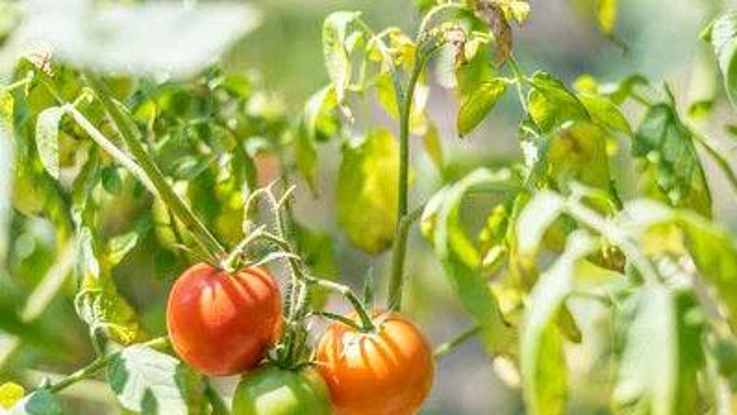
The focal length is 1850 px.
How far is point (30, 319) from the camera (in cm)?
132.1
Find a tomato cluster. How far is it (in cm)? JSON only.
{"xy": [308, 393], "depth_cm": 94.9}
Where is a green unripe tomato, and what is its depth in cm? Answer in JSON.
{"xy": [280, 414], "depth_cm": 93.7}
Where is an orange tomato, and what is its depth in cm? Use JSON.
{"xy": [376, 371], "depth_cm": 95.8}
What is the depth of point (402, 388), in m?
0.97
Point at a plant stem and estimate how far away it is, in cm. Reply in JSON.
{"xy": [395, 295], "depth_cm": 100.0}
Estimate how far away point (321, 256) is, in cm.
117.7
